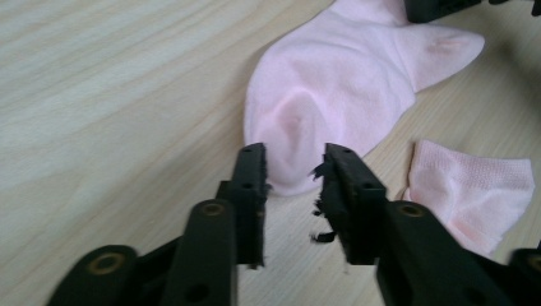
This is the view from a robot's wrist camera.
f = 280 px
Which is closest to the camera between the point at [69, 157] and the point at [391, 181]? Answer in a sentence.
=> Measured from the camera, the closer of the point at [69, 157] and the point at [391, 181] is the point at [69, 157].
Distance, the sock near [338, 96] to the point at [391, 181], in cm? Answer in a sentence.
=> The segment joining the sock near [338, 96] and the point at [391, 181] has a length of 6.3 cm.
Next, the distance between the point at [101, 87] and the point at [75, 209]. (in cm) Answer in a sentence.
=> The segment joining the point at [101, 87] and the point at [75, 209] has a length of 5.0 cm.
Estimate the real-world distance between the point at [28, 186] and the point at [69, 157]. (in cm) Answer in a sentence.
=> The estimated distance from the point at [69, 157] to the point at [28, 186] is 1.6 cm.
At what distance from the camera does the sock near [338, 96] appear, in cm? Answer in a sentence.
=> Measured from the camera, the sock near [338, 96] is 14.7 cm away.
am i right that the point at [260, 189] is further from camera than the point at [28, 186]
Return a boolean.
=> False
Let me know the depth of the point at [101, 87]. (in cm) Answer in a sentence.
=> From the lens, the point at [101, 87] is about 11.5 cm away.
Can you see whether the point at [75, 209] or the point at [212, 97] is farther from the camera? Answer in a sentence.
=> Checking the point at [75, 209] against the point at [212, 97], the farther from the camera turns out to be the point at [212, 97].
